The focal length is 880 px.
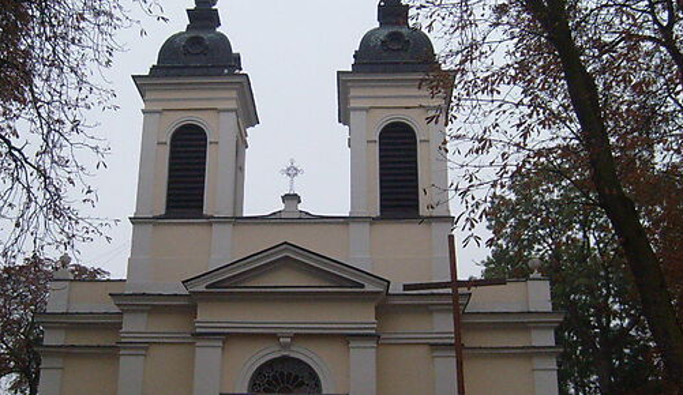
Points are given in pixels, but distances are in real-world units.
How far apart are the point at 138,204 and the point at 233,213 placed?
2.19 metres

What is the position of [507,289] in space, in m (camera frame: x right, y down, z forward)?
(3.73, 2.07, 19.87)

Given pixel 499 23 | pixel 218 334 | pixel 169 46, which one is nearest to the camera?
pixel 499 23

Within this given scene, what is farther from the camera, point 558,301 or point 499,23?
point 558,301

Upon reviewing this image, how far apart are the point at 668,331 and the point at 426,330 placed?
10.6 meters

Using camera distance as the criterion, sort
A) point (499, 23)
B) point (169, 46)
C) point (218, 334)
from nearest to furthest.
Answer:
point (499, 23) → point (218, 334) → point (169, 46)

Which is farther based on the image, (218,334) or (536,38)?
(218,334)

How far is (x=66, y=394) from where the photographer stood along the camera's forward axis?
19.1 meters

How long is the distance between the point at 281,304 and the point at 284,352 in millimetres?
971

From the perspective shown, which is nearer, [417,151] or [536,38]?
[536,38]

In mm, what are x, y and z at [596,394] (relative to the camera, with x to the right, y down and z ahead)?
(8842, 6837, 30732)

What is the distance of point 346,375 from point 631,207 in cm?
1017

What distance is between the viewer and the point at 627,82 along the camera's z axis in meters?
10.1

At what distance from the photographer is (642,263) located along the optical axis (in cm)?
829

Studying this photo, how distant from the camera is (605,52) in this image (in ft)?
31.9

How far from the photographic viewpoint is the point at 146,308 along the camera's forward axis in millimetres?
18576

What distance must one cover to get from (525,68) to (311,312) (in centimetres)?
924

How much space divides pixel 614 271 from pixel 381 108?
31.9 feet

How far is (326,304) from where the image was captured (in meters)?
18.0

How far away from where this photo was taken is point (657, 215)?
12.8 meters

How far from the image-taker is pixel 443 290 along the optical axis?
18.7 m

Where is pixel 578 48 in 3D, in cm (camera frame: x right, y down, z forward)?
(269, -169, 1008)

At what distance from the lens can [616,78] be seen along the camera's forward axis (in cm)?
1008
